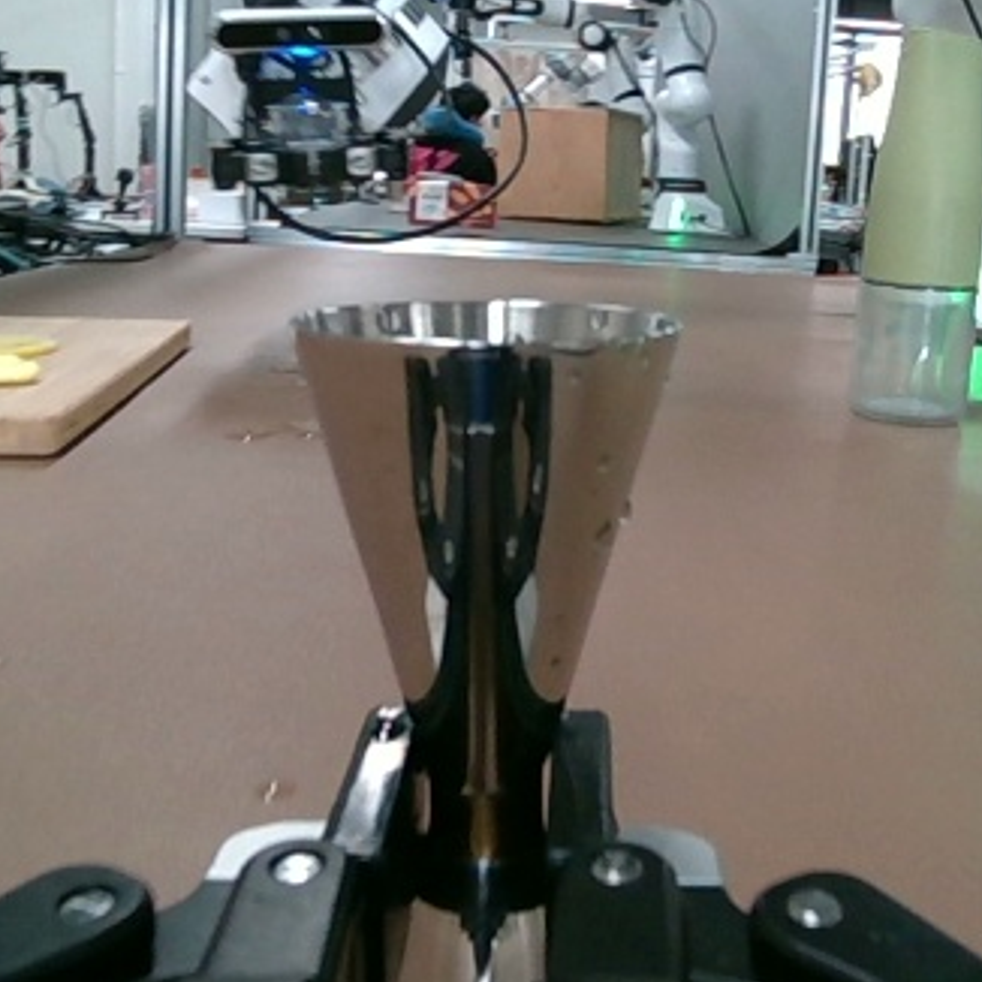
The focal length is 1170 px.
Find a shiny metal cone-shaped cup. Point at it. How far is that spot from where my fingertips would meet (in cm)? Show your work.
Where the fingertips would meet: at (484, 779), depth ≈ 16.4 cm
Shiny metal cone-shaped cup: at (483, 423), depth ≈ 12.3 cm
Ahead = object depth − fingertip depth = 12.3 − 16.4 = -4.1 cm
Right of the fingertips ≈ 0.3 cm
Down from the fingertips ≈ -5.3 cm
Distance = √(ahead² + right² + down²) = √((-4.1)² + 0.3² + (-5.3)²) = 6.7 cm
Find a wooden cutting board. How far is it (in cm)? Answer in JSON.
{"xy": [103, 362], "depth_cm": 64.2}
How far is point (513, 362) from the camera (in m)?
0.122
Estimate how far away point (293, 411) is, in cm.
63.7
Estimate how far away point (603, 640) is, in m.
0.346
